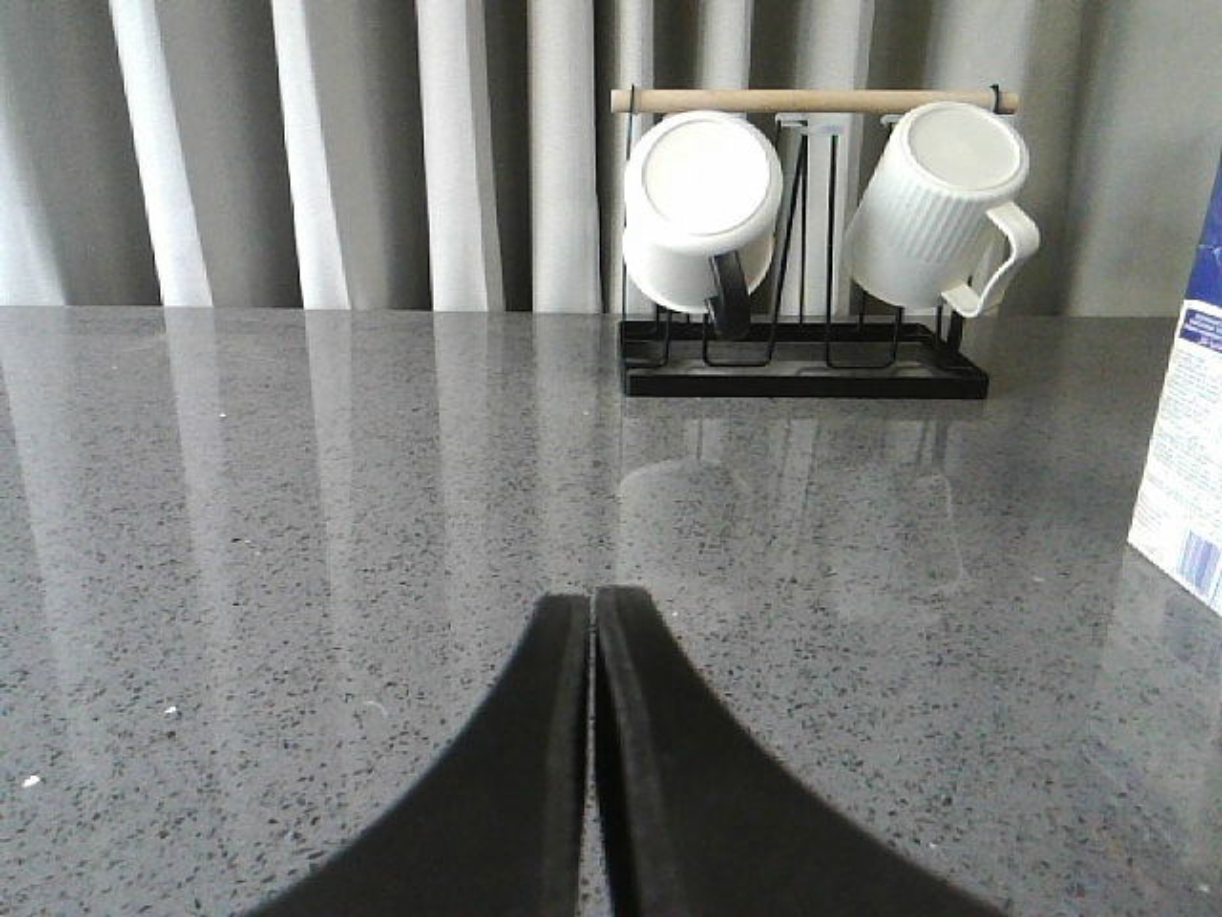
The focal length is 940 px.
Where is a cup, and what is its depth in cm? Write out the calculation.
Location: (948, 176)
Opposite edges: (873, 177), (1034, 252)
Size in pixels = √((1034 − 873)² + (252 − 177)²) = 178 px
Actual size ≈ 9.6 cm
Depth = focal length × actual size / size in pixels = 940 × 9.6 / 178 = 50.7 cm
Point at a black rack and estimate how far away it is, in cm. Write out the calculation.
Location: (673, 354)
Opposite edges: (803, 395), (805, 116)
Size in pixels = √((805 − 803)² + (395 − 116)²) = 279 px
Actual size ≈ 17.9 cm
Depth = focal length × actual size / size in pixels = 940 × 17.9 / 279 = 60.3 cm
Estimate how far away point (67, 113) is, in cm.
75.4
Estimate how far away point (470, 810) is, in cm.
7.0
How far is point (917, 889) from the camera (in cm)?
5.8
